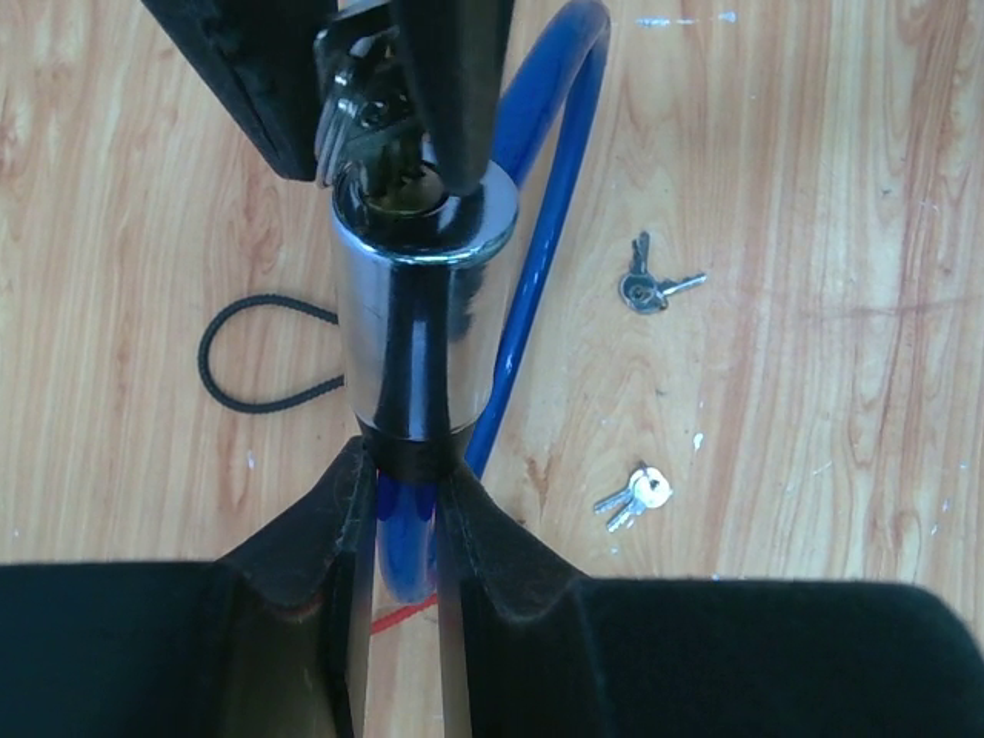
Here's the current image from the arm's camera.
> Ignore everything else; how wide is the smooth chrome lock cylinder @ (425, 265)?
2.4 cm
